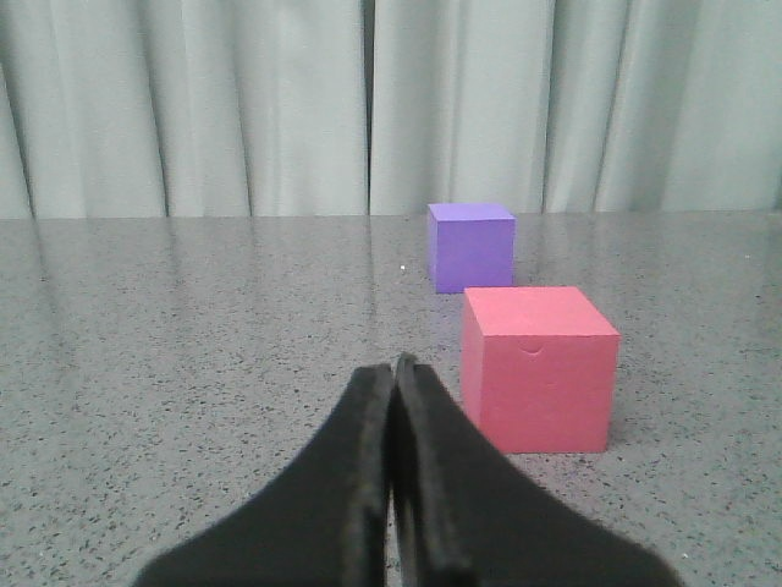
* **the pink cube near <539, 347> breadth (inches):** 3
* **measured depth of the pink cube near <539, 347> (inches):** 10
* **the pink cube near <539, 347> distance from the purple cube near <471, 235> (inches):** 8
